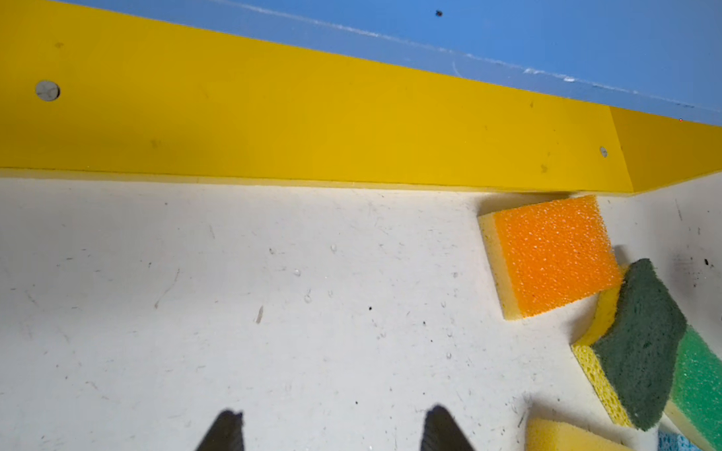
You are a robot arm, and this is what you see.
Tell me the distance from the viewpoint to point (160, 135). Estimated at 21.6 cm.
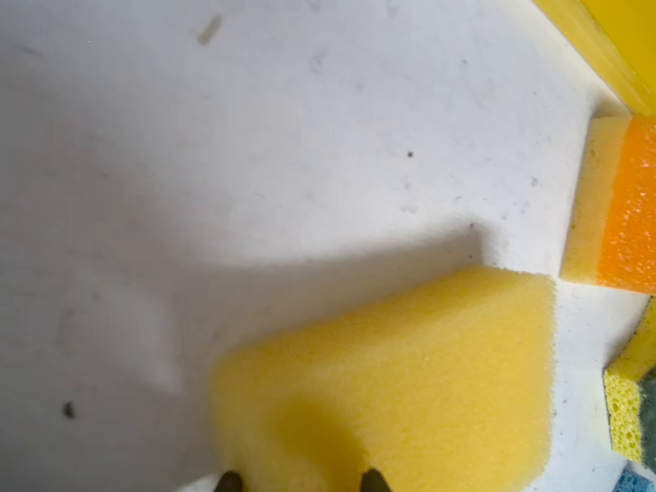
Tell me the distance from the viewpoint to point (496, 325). Estimated at 12.1 cm.
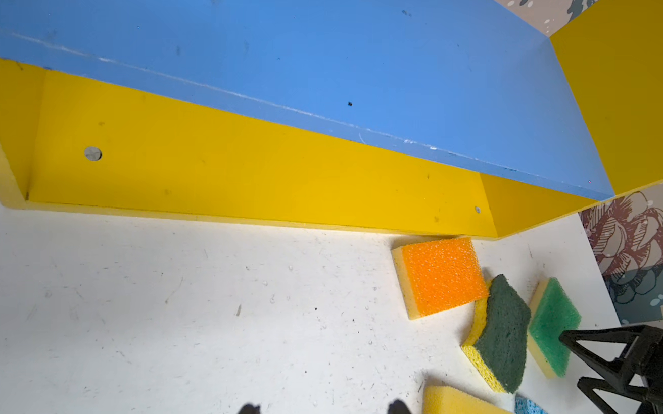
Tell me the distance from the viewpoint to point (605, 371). Estimated at 34.0 cm.
